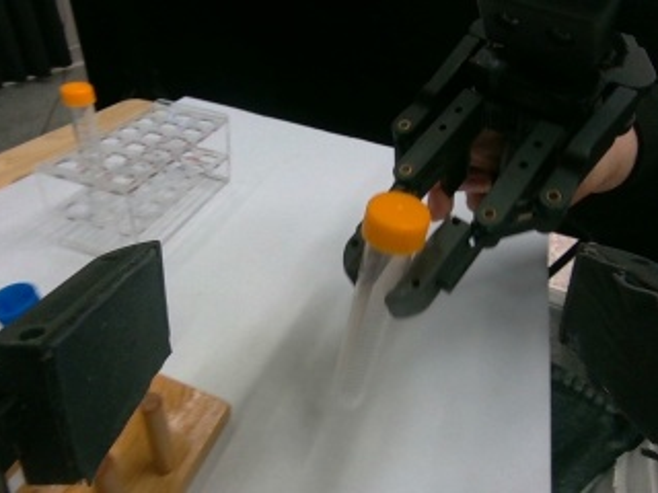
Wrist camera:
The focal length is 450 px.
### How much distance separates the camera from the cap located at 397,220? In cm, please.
The depth is 13.9 cm.

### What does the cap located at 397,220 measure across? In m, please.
Best guess: 0.019 m.

